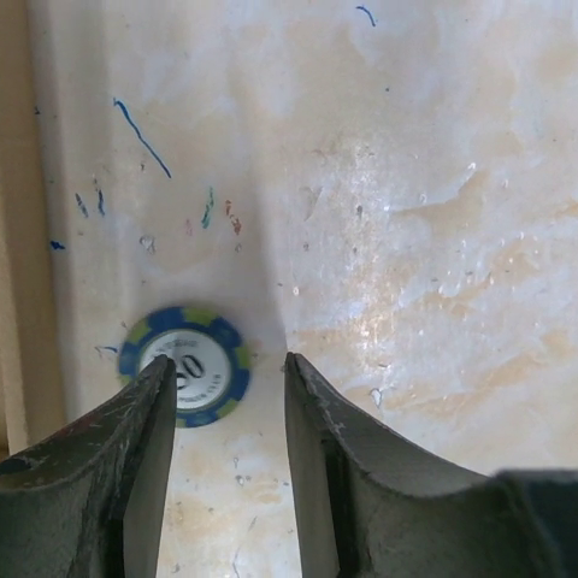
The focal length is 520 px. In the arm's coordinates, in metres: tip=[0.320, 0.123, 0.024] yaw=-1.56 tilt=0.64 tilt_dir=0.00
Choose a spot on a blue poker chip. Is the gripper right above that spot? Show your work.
Blue poker chip: pixel (186, 334)
Where the gripper would land: (231, 354)
Gap right in the picture ≈ -0.014 m
Gap up in the picture ≈ 0.007 m
Picture right, in the arm's axes = (cos(yaw), sin(yaw)) = (cos(-1.56), sin(-1.56)) = (0.011, -1.000)
Picture up, in the arm's axes = (-sin(yaw), cos(yaw)) = (1.000, 0.011)
Move = gap right × picture right + gap up × picture up = -0.014 × (0.011, -1.000) + 0.007 × (1.000, 0.011) = (0.007, 0.014) m
Target = tip + move = (0.320, 0.123) + (0.007, 0.014) = (0.327, 0.137) m
Distance to move = √(0.007² + 0.014²) = 0.016 m
Lined up (within 0.02 m)? 0.016 < 0.02, so yes
